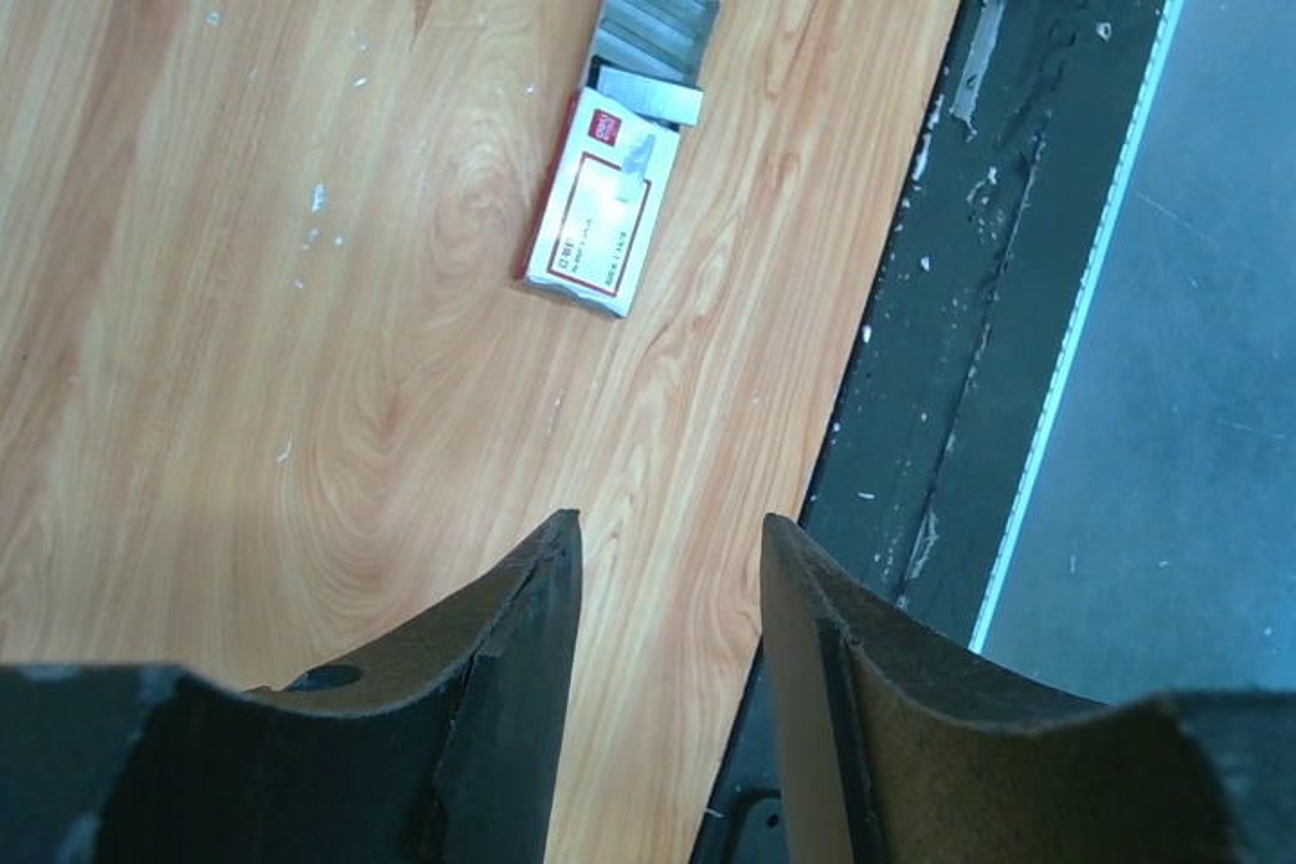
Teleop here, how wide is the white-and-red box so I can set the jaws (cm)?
Around 3.9 cm.
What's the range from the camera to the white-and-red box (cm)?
Around 26.5 cm.
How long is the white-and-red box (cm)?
Around 6.6 cm.
